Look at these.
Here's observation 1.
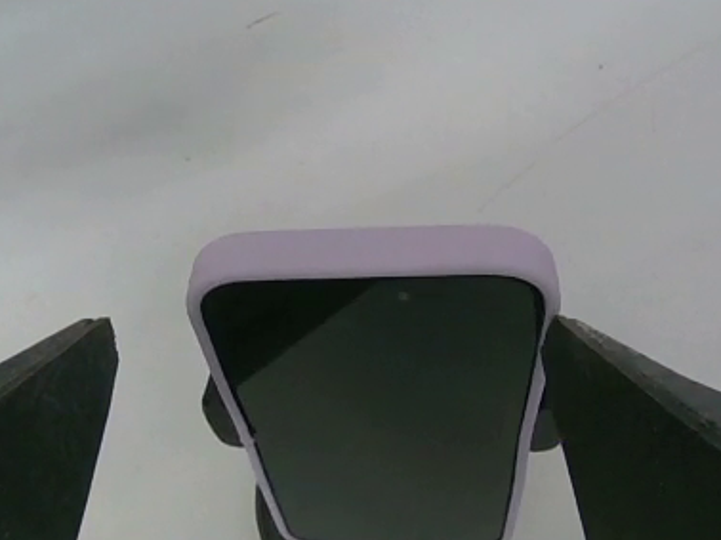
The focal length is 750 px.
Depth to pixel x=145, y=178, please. 0.454 metres
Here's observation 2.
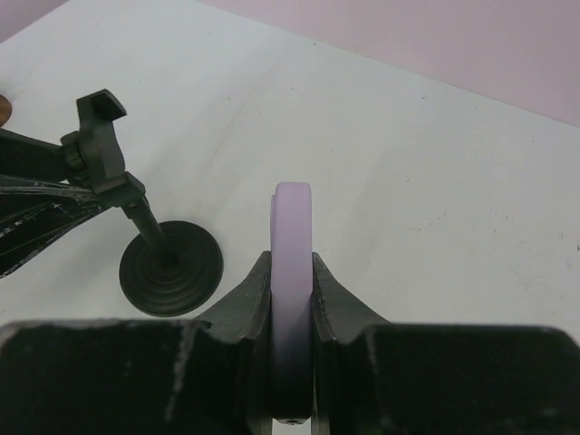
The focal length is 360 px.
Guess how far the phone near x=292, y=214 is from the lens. 0.117 metres
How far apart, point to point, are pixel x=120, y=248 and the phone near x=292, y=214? 0.360 metres
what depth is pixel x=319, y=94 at 0.569 metres
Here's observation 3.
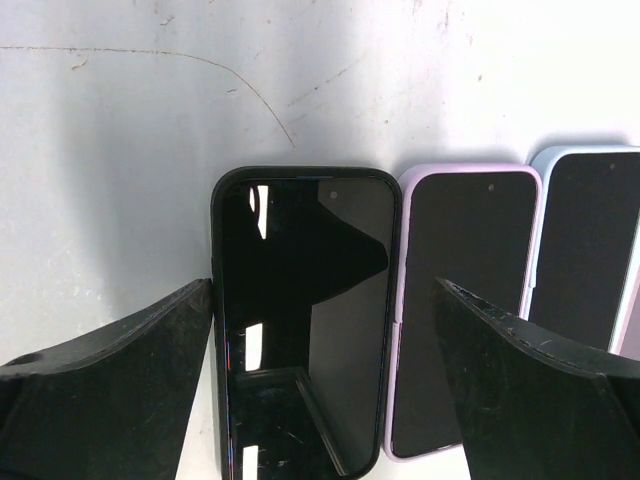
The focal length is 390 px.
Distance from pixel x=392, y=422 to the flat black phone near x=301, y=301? 0.084 metres
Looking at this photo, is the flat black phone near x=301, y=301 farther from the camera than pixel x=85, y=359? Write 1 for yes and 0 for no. 1
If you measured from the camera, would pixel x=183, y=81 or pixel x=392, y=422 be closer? Pixel x=183, y=81
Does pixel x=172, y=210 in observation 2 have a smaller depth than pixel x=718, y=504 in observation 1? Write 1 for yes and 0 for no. 0
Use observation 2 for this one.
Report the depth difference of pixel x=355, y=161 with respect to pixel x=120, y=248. 0.089 metres
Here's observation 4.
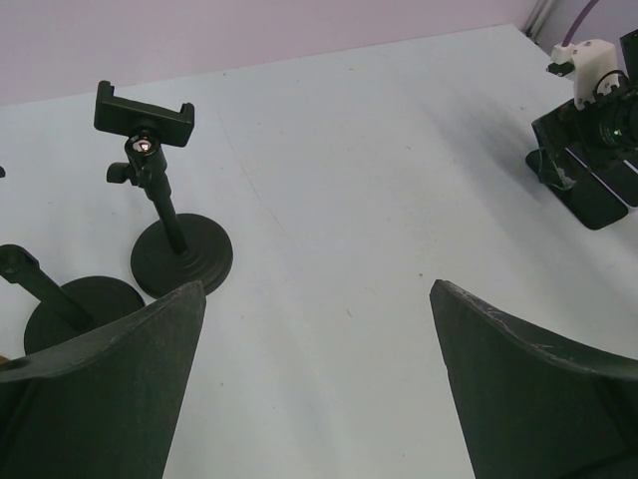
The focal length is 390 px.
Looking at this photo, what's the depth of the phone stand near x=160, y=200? 0.352 metres
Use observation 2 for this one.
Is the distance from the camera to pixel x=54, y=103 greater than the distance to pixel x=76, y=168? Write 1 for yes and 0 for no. 1
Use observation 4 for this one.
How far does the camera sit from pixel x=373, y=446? 0.366 metres
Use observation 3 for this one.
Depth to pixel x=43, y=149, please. 0.126 metres
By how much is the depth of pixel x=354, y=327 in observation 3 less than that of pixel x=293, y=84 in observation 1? 0.315 metres
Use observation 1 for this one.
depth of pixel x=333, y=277 0.142 metres
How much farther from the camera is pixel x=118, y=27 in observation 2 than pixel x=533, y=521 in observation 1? 0.249 metres
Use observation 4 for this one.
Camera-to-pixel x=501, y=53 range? 0.767 metres
